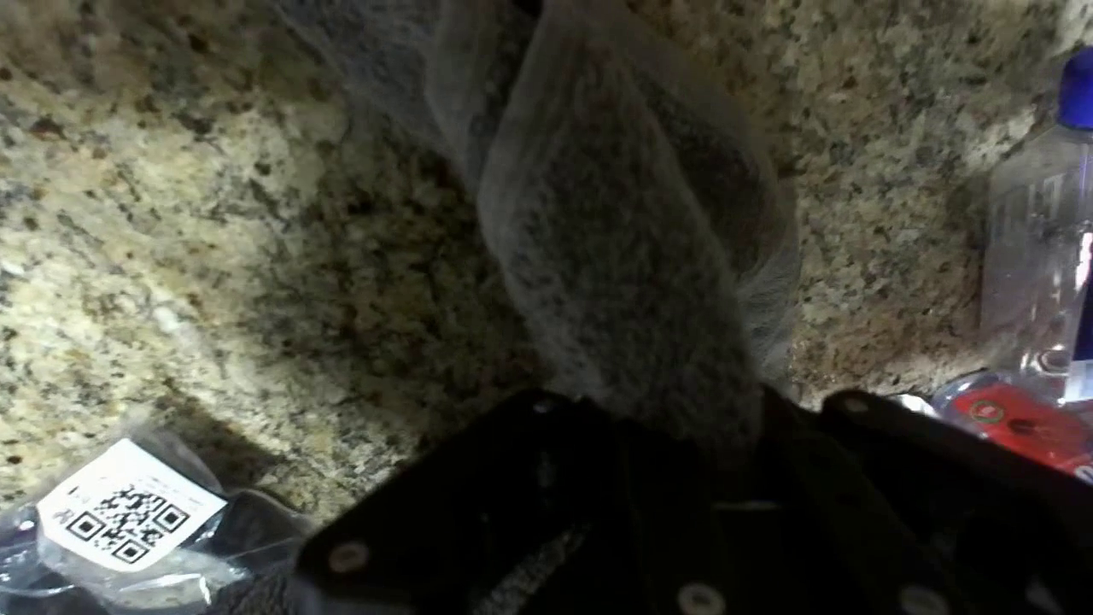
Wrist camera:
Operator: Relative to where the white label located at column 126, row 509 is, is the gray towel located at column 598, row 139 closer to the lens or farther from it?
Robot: closer
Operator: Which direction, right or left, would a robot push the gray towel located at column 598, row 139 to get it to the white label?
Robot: left
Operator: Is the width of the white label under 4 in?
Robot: Yes
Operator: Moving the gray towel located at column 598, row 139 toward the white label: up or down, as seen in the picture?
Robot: down
